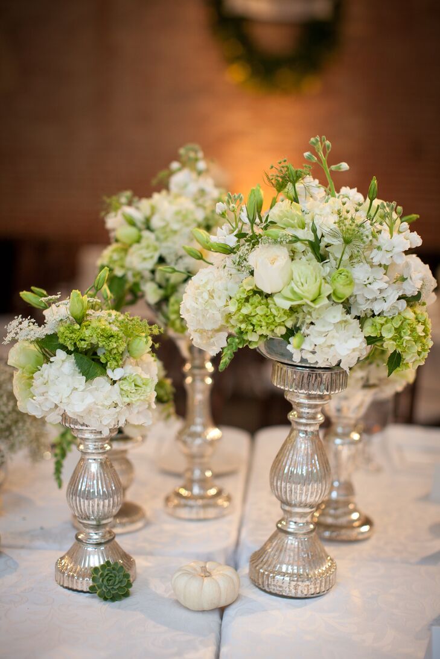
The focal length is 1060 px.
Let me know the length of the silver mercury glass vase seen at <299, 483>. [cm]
27.7cm
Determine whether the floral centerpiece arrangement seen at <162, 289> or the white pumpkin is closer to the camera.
the white pumpkin
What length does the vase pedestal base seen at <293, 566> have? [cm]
9.5cm
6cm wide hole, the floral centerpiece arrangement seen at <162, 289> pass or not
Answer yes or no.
no
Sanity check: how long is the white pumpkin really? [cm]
7.0cm
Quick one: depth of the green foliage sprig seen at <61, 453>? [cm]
132.2cm
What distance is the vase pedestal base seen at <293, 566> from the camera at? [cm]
115.8cm
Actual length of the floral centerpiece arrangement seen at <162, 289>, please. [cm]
44.5cm
